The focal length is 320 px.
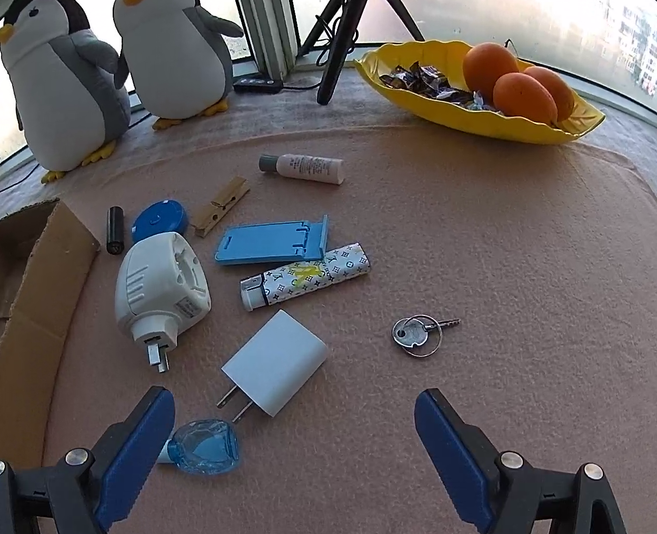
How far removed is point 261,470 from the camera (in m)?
0.145

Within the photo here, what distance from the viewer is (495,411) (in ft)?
0.505

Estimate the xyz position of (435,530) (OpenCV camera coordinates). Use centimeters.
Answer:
(6.0, 13.2, 12.0)

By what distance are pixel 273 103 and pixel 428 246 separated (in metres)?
0.264

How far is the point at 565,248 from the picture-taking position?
212 millimetres

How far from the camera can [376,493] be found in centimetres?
13.6

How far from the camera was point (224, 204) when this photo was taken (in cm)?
24.4

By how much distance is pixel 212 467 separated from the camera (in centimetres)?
13.6

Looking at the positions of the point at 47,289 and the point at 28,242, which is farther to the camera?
the point at 28,242

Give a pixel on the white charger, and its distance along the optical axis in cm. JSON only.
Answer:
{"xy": [276, 362], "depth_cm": 15.8}

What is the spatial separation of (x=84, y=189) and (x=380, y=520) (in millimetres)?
438

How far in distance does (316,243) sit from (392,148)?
13.6cm

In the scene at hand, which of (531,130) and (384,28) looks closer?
(531,130)

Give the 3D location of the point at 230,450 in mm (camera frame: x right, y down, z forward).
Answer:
(-48, 93, 141)

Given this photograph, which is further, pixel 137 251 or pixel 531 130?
pixel 531 130

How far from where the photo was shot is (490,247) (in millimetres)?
216

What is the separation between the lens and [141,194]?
283mm

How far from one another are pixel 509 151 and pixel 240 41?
386mm
